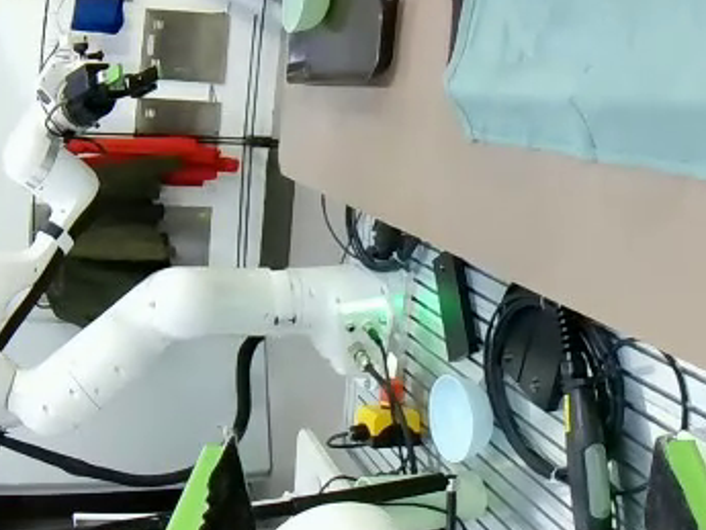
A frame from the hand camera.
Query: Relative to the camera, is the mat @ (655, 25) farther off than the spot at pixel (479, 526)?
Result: no
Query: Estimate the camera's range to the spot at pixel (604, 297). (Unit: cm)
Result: roughly 51.7 cm
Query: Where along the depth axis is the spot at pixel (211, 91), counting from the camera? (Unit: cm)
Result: roughly 446.7 cm
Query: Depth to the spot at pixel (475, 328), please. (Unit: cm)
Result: roughly 97.3 cm
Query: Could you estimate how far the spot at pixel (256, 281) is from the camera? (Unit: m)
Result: roughly 1.126 m
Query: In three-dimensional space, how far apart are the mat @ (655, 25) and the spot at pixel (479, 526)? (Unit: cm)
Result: roughly 72.9 cm
